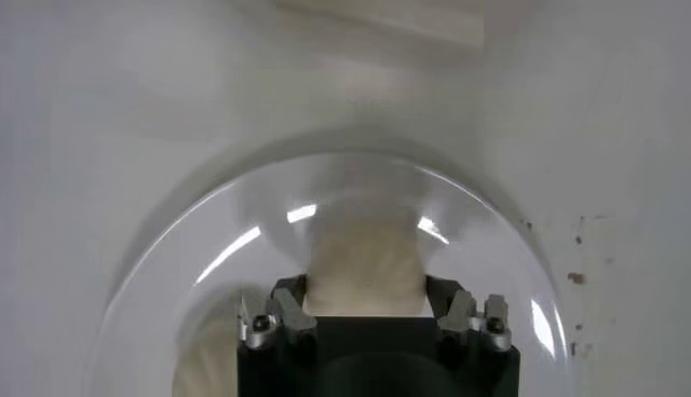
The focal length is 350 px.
Along the camera's viewing axis, the surface at (228, 188) is 22.0 cm out.
The camera sees the surface at (192, 56) at a depth of 24.0 cm.
The camera sees the surface at (59, 285) at a depth of 23.0 cm.
The distance of the surface at (428, 370) from the surface at (192, 56) is about 23.7 cm.
From where the picture was taken, the surface at (91, 179) is about 23.2 cm away.
From the viewpoint of this photo, the surface at (377, 78) is 25.4 cm away.
The depth of the surface at (165, 339) is 22.7 cm.
